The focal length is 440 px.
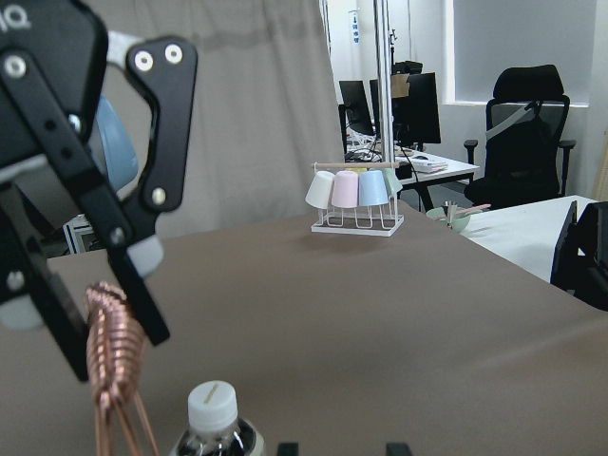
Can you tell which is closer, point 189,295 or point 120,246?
point 120,246

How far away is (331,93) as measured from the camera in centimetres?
188.7

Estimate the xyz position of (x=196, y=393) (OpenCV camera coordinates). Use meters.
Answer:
(-0.069, 0.106, 0.277)

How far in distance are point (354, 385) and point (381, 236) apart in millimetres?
576

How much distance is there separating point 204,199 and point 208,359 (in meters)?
1.28

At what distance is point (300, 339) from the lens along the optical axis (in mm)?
715

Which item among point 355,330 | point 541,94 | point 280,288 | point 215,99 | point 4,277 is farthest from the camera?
point 541,94

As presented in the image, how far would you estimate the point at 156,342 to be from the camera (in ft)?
0.55

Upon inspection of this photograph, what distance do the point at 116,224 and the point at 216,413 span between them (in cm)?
16.1

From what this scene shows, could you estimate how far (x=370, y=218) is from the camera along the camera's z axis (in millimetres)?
1208

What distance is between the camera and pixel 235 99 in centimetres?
182.6

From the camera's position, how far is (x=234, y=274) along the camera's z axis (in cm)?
99.8

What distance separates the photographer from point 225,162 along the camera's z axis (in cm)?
188.1

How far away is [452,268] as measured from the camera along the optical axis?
0.90 meters

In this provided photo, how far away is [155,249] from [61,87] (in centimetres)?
6.1

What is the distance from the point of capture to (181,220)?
1.89 m

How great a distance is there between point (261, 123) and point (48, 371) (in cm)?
136.4

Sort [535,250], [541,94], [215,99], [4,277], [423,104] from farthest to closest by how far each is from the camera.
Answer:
[541,94] > [423,104] > [215,99] > [535,250] > [4,277]

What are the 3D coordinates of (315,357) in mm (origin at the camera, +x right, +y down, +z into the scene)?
(16, 198, 663)

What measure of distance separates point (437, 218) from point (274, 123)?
0.87 m

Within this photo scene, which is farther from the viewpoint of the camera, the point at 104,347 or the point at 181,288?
the point at 181,288

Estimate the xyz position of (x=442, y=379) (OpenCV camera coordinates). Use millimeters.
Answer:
(182, 204, 585)
